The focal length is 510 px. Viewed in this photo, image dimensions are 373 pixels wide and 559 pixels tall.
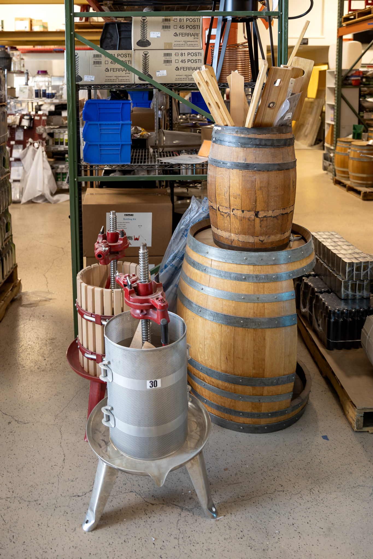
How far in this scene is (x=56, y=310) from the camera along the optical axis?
12.6 feet

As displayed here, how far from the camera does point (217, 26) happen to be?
310 cm

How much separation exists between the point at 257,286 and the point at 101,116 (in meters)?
1.60

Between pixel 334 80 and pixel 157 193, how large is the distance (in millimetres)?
7520

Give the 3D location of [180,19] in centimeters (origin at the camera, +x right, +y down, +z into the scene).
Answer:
(-3, -156, 304)

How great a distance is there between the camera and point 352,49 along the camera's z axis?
9078 mm

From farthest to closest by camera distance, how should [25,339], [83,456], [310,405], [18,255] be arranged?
[18,255] → [25,339] → [310,405] → [83,456]

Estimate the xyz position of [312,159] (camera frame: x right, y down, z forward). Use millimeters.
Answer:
(2975, -2824, 11961)

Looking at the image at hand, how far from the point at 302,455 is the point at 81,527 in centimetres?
101

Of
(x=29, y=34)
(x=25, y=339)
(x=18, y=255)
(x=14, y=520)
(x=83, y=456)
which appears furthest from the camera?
(x=29, y=34)

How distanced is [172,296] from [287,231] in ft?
3.19

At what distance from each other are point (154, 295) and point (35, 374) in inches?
60.0

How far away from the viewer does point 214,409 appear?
245 cm

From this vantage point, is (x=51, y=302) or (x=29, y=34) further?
(x=29, y=34)

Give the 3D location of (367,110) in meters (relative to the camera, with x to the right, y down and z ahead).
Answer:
(3.37, -3.14, 9.43)

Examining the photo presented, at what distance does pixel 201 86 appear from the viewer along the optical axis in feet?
7.21

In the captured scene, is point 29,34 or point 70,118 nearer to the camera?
point 70,118

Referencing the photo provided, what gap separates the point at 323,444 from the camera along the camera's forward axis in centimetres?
238

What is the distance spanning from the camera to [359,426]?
2453 millimetres

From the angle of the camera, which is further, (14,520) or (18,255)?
(18,255)

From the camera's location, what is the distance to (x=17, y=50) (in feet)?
31.5

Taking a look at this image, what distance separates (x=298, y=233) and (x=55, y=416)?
157 cm

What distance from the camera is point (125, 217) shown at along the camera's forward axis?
3.34 m
